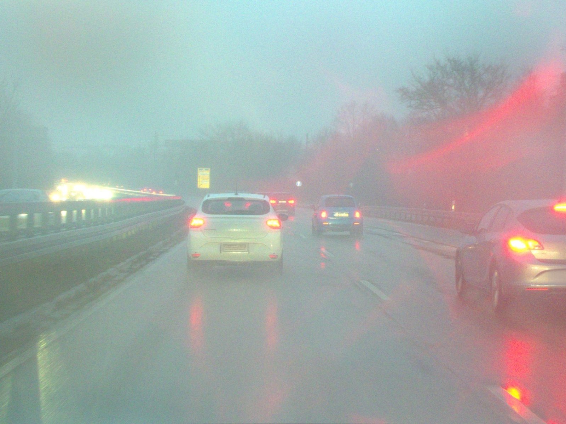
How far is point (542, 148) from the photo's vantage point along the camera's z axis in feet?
47.4

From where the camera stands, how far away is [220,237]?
67.5 feet

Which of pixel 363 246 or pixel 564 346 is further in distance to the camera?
pixel 363 246

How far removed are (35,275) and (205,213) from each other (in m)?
3.06

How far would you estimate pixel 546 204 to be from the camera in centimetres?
1436

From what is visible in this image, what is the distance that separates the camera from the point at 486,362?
14115 millimetres

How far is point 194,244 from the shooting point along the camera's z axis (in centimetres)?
2057

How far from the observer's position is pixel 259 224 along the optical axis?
67.4 feet

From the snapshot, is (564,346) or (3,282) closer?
(564,346)

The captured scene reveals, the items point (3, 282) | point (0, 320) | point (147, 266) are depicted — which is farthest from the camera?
point (147, 266)

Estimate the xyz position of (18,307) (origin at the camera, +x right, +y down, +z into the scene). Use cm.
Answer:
(-324, 116, 1489)

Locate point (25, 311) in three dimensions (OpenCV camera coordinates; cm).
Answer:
(-303, 116, 1422)

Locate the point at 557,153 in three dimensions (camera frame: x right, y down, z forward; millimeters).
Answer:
(3251, -693, 14347)

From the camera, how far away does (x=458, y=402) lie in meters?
8.94

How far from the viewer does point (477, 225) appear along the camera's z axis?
1430cm

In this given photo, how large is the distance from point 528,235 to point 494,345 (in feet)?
4.43

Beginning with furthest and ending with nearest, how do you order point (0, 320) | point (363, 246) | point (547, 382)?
point (363, 246) > point (547, 382) > point (0, 320)

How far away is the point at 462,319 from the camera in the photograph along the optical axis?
14405 millimetres

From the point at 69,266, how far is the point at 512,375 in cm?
1028

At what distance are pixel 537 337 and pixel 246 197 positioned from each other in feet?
25.3

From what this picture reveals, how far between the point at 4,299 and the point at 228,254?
18.8ft

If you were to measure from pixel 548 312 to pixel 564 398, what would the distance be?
996 mm

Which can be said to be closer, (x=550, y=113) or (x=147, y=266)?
(x=550, y=113)
